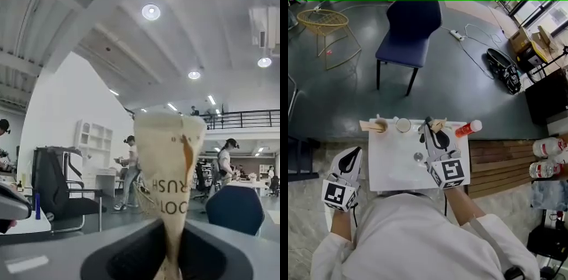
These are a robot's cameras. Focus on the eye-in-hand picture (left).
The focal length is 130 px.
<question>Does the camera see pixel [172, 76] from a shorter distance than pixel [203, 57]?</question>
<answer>No</answer>
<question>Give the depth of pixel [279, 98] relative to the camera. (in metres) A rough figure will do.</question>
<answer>3.7 m</answer>
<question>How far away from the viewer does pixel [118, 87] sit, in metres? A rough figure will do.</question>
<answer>8.7 m</answer>
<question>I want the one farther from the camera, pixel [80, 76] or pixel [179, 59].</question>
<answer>Pixel [179, 59]</answer>
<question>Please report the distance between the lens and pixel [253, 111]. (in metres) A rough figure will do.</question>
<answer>4.3 m</answer>
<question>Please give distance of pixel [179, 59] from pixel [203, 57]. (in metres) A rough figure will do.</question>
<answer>1.1 m</answer>
